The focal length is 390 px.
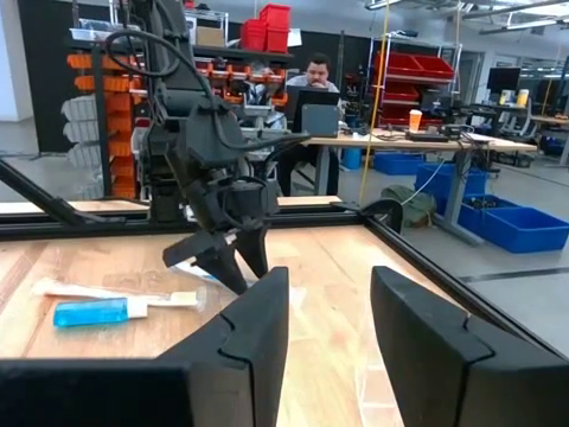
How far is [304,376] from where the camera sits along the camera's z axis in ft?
1.170

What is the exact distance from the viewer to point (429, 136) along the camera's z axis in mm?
2576

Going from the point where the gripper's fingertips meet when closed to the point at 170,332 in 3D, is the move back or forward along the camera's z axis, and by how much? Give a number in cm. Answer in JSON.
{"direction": "forward", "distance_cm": 29.6}

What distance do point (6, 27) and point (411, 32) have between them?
4.557 meters

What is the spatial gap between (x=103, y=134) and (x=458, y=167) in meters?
2.480

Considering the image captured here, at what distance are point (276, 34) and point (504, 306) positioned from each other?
76.30 inches

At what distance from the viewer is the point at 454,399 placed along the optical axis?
0.201ft

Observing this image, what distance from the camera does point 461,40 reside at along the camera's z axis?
15.448 feet

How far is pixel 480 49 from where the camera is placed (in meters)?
4.758

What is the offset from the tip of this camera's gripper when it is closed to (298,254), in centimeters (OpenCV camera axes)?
(0.9, 4.5, 49.4)

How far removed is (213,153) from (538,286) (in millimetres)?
2521

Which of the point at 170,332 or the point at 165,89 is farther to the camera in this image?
the point at 165,89

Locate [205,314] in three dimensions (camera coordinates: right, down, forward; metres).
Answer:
(-0.090, 0.115, 0.438)

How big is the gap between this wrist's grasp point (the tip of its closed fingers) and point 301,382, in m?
0.275

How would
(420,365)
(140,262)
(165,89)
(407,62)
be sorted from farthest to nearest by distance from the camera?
1. (407,62)
2. (140,262)
3. (165,89)
4. (420,365)

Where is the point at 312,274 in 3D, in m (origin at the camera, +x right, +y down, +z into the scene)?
(0.040, 0.087, 0.543)

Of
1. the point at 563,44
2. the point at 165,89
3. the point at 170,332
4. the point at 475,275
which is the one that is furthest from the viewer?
the point at 563,44

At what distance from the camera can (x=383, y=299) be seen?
0.306ft

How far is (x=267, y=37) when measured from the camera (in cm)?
212.0

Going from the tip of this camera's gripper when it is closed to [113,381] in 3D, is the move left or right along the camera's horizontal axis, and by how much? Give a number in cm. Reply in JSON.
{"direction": "left", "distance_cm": 2.8}

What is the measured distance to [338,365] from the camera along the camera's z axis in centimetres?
37.3

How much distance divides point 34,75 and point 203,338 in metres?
4.404

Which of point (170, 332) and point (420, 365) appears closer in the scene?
point (420, 365)

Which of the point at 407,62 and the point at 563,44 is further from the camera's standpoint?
the point at 563,44

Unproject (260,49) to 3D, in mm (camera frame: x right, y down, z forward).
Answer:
(-135, -917, 2142)

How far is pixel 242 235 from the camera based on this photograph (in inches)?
20.41

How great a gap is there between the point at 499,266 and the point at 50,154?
4028 millimetres
